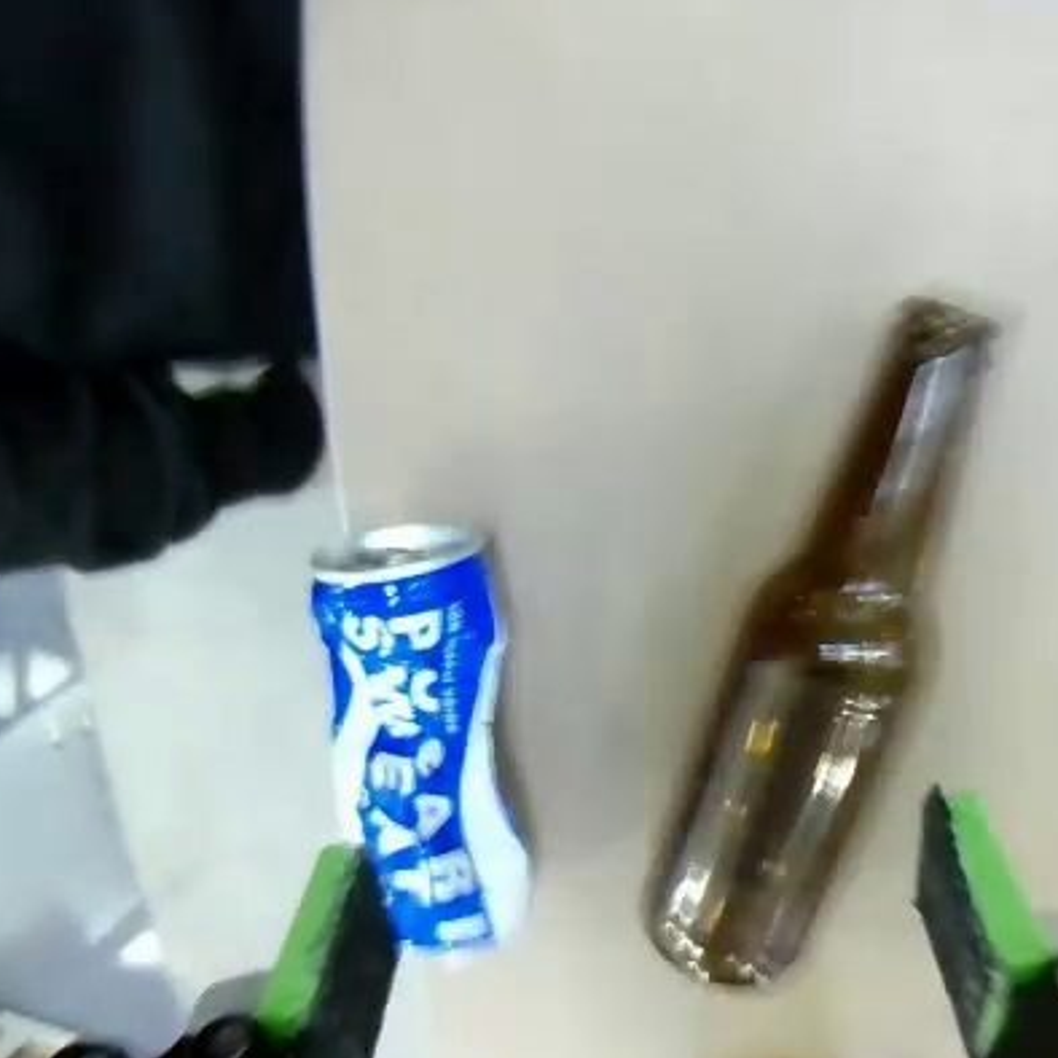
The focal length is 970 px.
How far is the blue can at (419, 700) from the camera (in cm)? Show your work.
Actual size ≈ 13.3 cm
Endpoints: (397, 528), (451, 952)
Size in the image = sqrt((451 - 397)^2 + (952 - 528)^2) = 427 px
Depth = focal length * actual size / size in the image = 970 * 13.3 / 427 = 30.2 cm
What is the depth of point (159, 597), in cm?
141.0
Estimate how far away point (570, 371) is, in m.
0.276
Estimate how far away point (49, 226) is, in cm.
26.6
